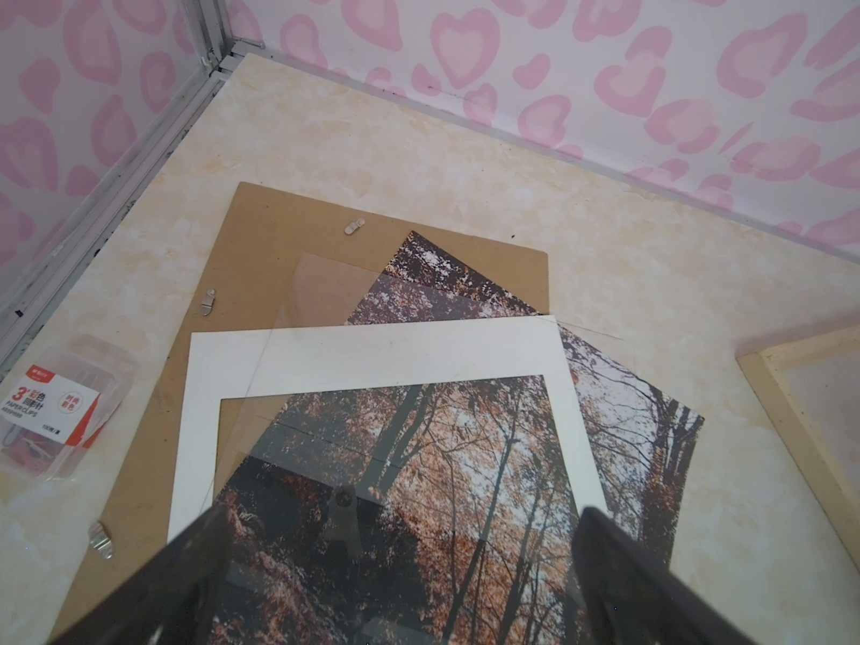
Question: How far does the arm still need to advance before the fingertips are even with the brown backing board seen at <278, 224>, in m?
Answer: 0.274m

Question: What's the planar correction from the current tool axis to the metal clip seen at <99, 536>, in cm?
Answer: 18.4cm left, then 12.4cm down

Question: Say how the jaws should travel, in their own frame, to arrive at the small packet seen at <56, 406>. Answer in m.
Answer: 0.213m left, then 0.059m down, then 0.123m forward

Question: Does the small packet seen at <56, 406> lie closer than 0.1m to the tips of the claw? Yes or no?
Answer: no

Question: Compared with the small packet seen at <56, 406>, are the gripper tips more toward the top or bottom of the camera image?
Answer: bottom

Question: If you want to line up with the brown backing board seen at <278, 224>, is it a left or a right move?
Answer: left

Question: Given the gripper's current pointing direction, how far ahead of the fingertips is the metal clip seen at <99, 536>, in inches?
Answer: 3.4in

